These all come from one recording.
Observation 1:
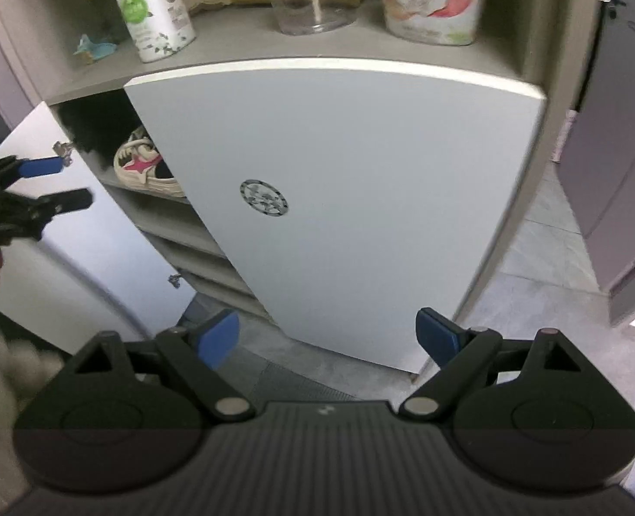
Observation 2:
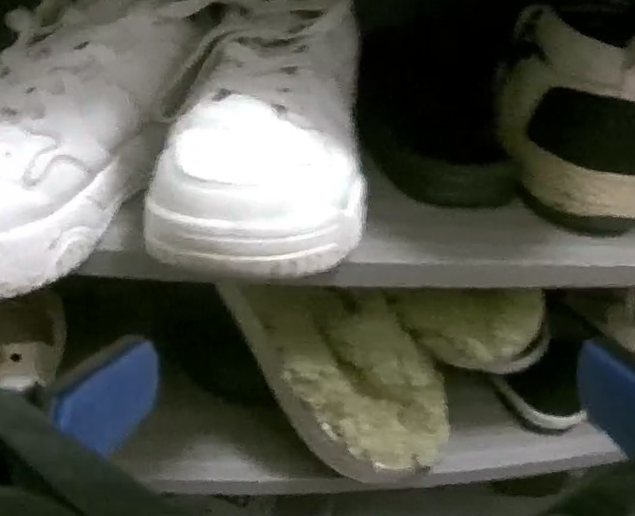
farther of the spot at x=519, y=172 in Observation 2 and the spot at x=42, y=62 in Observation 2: spot at x=519, y=172 in Observation 2
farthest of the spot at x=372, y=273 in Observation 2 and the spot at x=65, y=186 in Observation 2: spot at x=372, y=273 in Observation 2
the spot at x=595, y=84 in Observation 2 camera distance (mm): 366
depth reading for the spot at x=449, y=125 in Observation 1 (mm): 207
